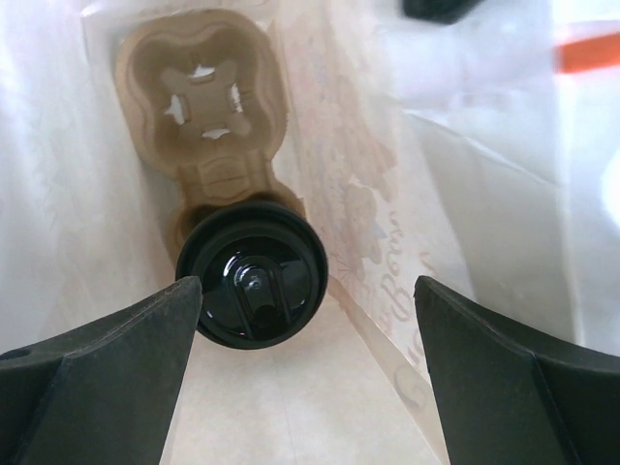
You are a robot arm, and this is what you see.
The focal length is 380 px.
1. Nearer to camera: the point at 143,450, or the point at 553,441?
point at 553,441
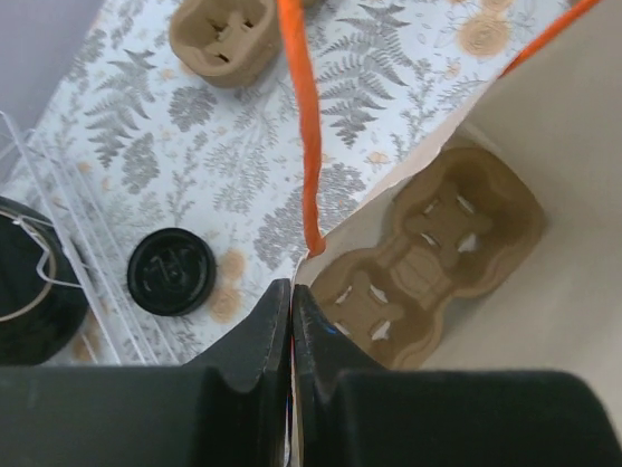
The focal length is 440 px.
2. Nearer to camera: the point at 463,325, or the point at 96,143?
point at 463,325
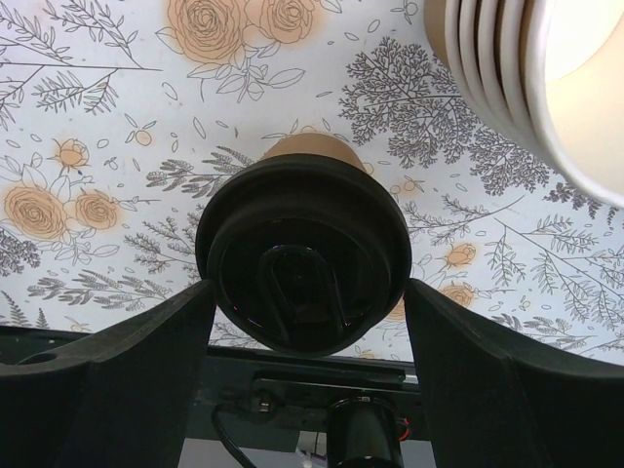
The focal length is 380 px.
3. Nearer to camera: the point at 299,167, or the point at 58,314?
point at 299,167
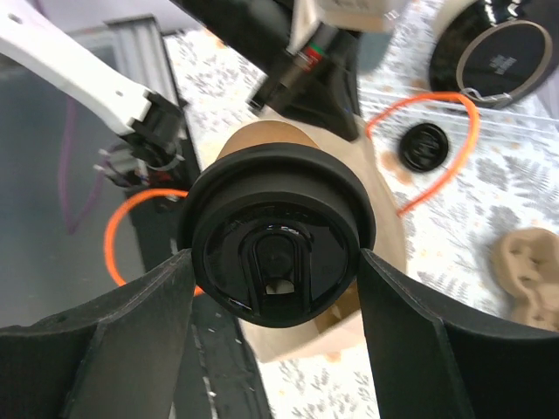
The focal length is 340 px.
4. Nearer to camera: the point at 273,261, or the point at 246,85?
point at 273,261
